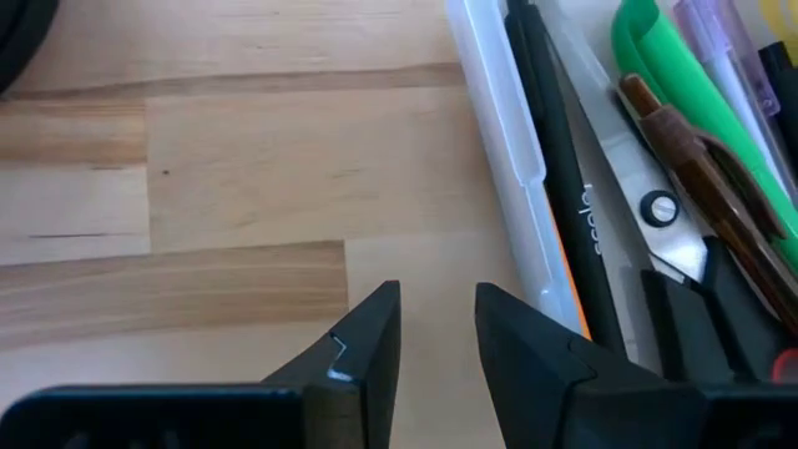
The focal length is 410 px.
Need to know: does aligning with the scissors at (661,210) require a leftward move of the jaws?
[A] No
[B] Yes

A

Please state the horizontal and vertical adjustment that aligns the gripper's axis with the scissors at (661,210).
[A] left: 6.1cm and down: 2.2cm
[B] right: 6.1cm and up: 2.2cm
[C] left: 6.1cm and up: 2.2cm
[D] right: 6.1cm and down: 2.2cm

B

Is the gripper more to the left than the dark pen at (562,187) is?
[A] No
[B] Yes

B

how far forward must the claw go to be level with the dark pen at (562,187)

0.7cm.

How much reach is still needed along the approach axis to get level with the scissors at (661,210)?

0.9cm.

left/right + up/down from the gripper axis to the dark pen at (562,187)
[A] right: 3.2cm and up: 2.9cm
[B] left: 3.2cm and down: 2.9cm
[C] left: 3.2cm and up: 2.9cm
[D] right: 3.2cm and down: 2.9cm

A

